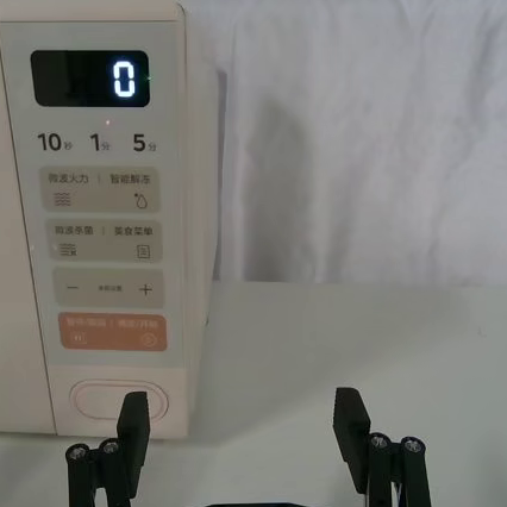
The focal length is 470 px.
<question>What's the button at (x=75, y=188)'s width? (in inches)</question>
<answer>Somewhere near 0.9 in.</answer>
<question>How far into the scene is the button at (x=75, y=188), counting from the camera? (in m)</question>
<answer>0.228 m.</answer>
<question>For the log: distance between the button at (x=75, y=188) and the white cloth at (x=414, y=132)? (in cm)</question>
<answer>Around 44.3 cm, point to point.</answer>
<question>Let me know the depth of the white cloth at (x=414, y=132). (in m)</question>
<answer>The camera is 0.540 m from the white cloth at (x=414, y=132).</answer>
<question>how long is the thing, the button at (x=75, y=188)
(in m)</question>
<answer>That's around 0.058 m.</answer>
